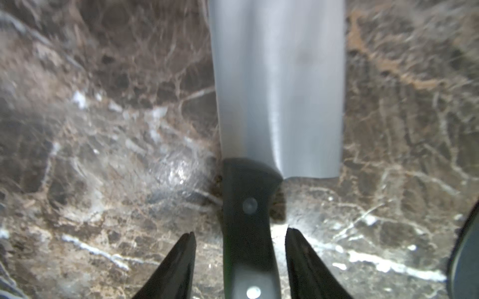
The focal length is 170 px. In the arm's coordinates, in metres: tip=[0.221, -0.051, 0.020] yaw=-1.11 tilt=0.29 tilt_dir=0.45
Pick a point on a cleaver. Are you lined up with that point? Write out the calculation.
Cleaver: pixel (278, 40)
Going straight down, the gripper lands at: (236, 240)
Gap right in the image ≈ 0.021 m
Gap up in the image ≈ 0.099 m
Image right, in the arm's axes = (cos(yaw), sin(yaw)) = (cos(-1.11), sin(-1.11)) = (0.445, -0.896)
Image up, in the arm's axes = (-sin(yaw), cos(yaw)) = (0.896, 0.445)
Move = gap right × image right + gap up × image up = 0.021 × (0.445, -0.896) + 0.099 × (0.896, 0.445) = (0.098, 0.025) m
Goal = tip + move = (0.221, -0.051) + (0.098, 0.025) = (0.319, -0.026) m
Length of the move = √(0.098² + 0.025²) = 0.101 m
Lined up (within 0.02 m)? 0.101 ≥ 0.02, so no
